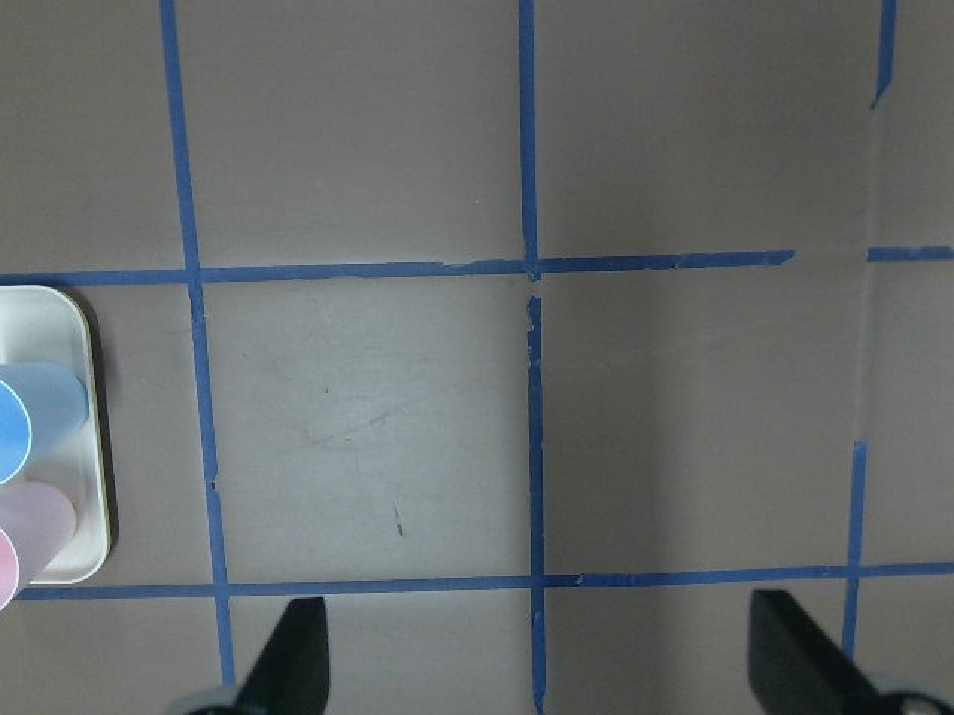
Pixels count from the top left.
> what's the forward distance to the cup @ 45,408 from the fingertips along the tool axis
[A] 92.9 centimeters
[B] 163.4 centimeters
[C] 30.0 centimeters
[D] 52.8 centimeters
C
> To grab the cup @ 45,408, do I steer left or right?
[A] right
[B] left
B
